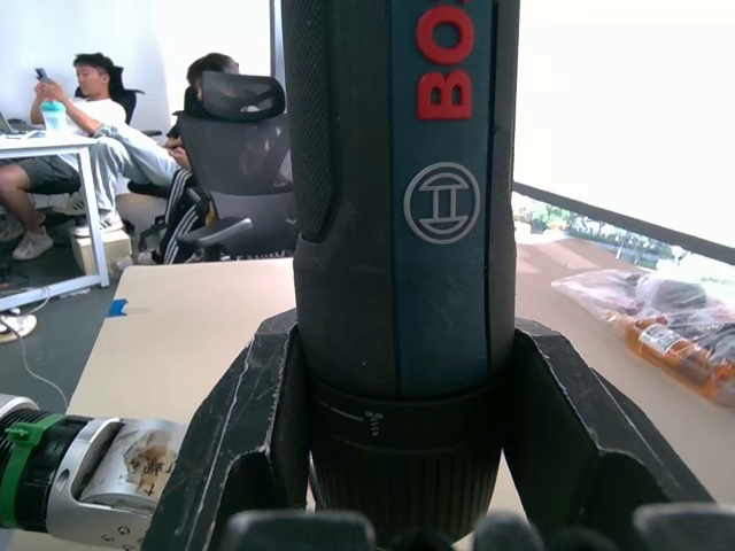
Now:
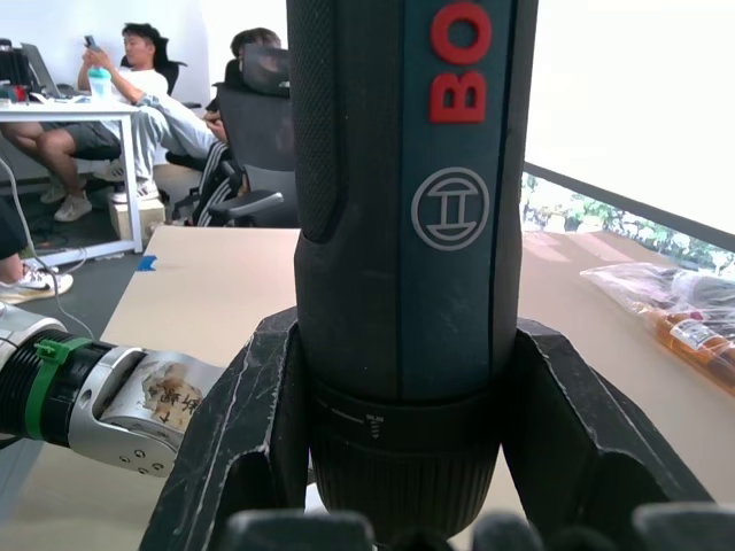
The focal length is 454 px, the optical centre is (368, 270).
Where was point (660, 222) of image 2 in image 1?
[621, 226]
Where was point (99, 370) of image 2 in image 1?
[76, 447]
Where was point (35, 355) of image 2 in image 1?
[6, 439]
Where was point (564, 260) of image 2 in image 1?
[535, 271]
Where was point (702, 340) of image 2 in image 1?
[669, 344]
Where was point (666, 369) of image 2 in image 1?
[639, 375]
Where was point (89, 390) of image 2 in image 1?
[66, 470]
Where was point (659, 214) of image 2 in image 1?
[620, 218]
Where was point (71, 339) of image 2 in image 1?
[44, 417]
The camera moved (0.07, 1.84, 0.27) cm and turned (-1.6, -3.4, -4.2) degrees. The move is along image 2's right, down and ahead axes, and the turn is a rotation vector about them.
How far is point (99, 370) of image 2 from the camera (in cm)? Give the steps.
Same point in image 1: (76, 447)
Lens distortion: small
With the camera's turn undone = (76, 447) rotated by (1.6, 3.4, 4.2) degrees = (104, 407)
Shift in y = 407 - 370 = 37 px
Pixels from centre = 407 - 270 = 137 px
Depth = (focal length · move down - pixels from centre · move ahead) / shift = (454 · 1.84 - 137 · 0.27) / 37 = (835.36 - 36.99) / 37 = 798.37 / 37 = 21.6 cm
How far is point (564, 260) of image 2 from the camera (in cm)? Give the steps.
Same point in image 1: (535, 271)
Lens distortion: small
With the camera's turn undone = (535, 271) rotated by (1.6, 3.4, 4.2) degrees = (566, 272)
Shift in y = 272 - 260 = 12 px
Pixels from centre = 272 - 270 = 2 px
Depth = (focal length · move down - pixels from centre · move ahead) / shift = (454 · 1.84 - 2 · 0.27) / 12 = (835.36 - 0.54) / 12 = 834.82 / 12 = 69.6 cm
